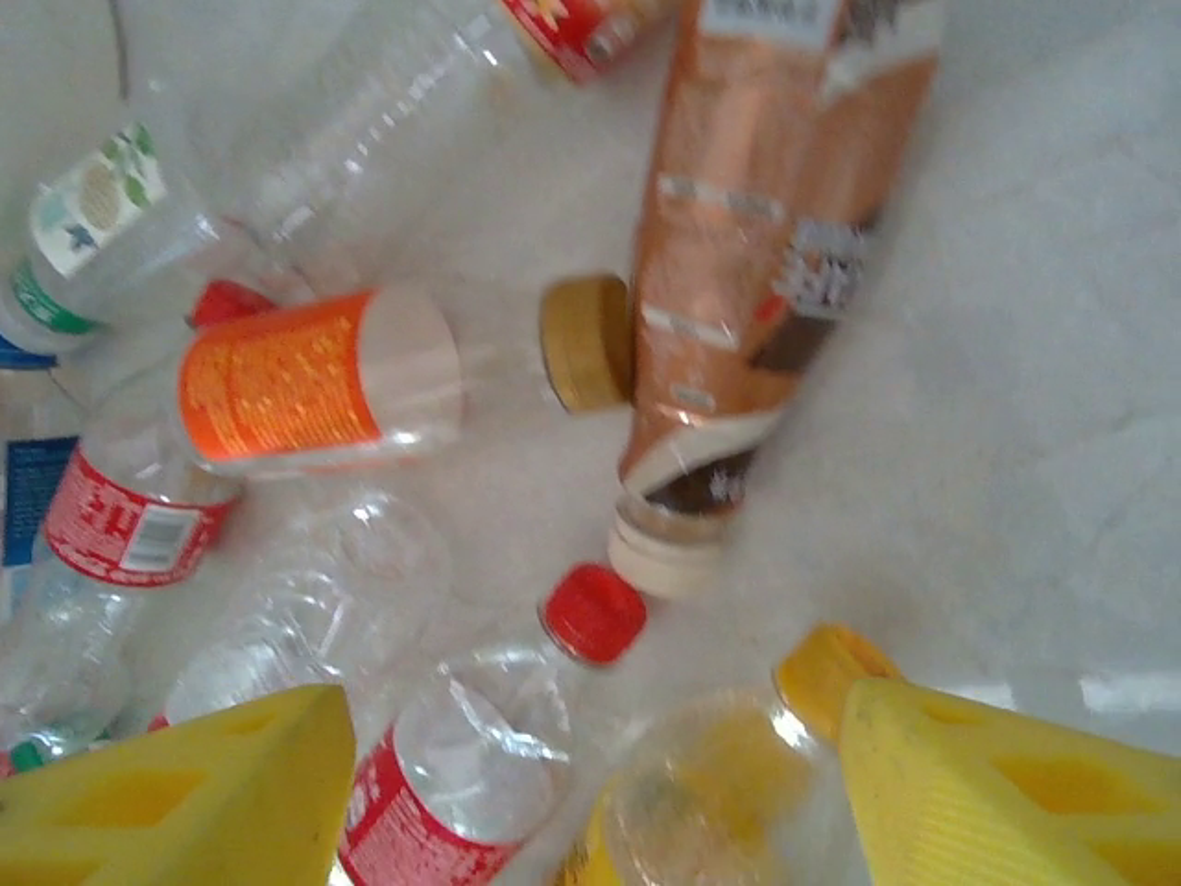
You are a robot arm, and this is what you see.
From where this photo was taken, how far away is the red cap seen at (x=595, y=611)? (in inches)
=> 8.6 in
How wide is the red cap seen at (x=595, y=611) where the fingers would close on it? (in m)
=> 0.030 m
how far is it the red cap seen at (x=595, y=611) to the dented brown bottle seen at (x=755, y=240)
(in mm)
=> 117 mm
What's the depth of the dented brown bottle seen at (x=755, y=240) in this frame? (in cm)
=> 16.1 cm
